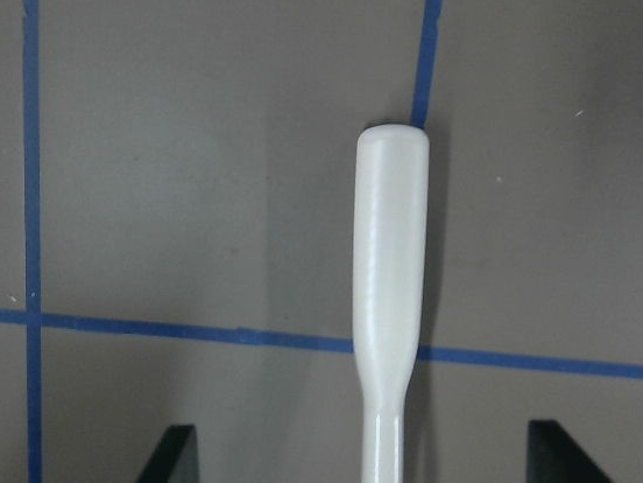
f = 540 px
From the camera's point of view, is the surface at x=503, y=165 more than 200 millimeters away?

yep

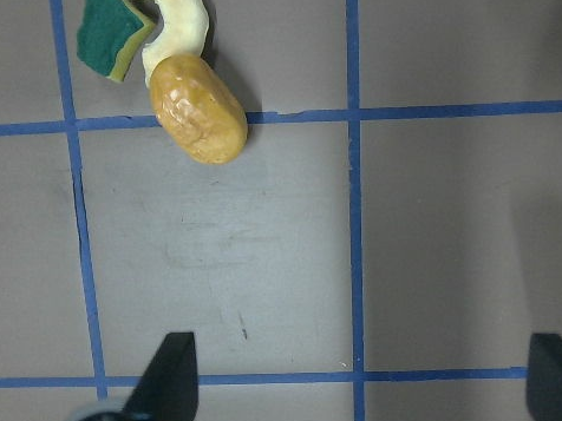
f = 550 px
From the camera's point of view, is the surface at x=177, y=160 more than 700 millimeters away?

nope

